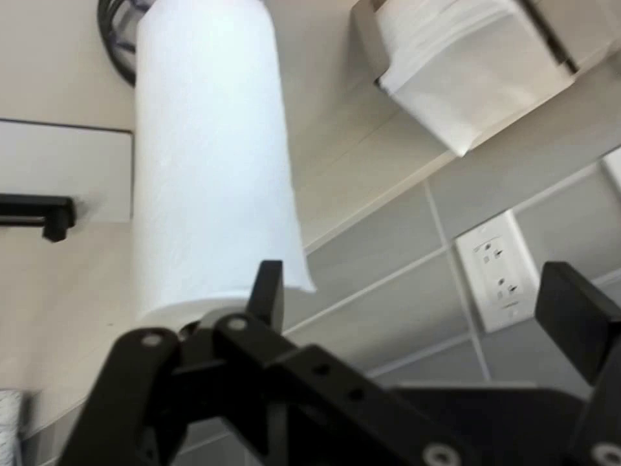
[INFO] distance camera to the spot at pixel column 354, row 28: 50 cm
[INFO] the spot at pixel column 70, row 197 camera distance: 68 cm
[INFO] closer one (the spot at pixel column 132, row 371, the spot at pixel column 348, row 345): the spot at pixel column 132, row 371
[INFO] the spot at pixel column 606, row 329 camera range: 12 cm
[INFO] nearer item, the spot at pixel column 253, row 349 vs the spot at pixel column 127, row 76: the spot at pixel column 253, row 349
